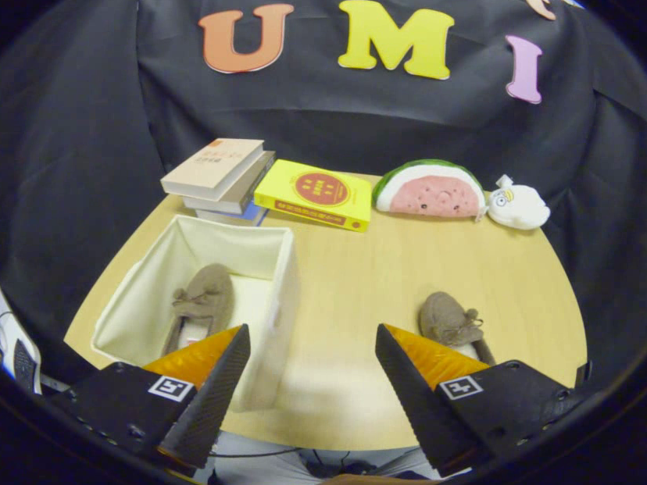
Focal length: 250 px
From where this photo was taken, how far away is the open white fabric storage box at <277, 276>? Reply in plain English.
Approximately 27.1 cm.
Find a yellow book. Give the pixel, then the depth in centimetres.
<318, 194>, 58.8 cm
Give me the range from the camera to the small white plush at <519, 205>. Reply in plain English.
Depth: 53.3 cm.
